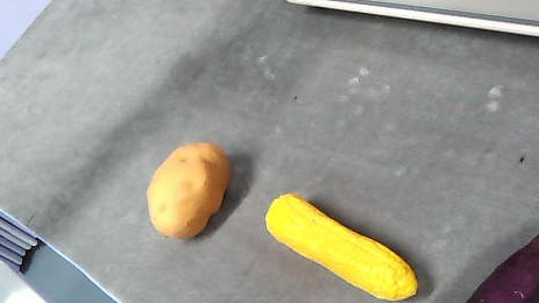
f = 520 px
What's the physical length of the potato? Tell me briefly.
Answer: It's 3.7 inches long.
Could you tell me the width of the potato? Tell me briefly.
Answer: 2.5 inches
